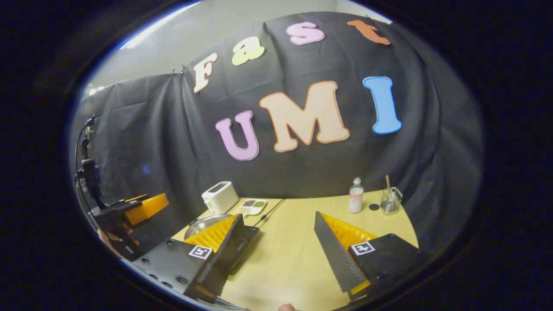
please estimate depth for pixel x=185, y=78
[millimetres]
~748 millimetres.

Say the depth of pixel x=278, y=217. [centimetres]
~65.5 centimetres.

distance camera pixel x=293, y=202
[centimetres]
~76.1 centimetres.

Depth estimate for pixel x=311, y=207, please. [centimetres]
~67.0 centimetres.

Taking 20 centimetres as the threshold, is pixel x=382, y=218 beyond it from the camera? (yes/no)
Yes.

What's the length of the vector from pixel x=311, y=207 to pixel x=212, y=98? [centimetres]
~91.7 centimetres.

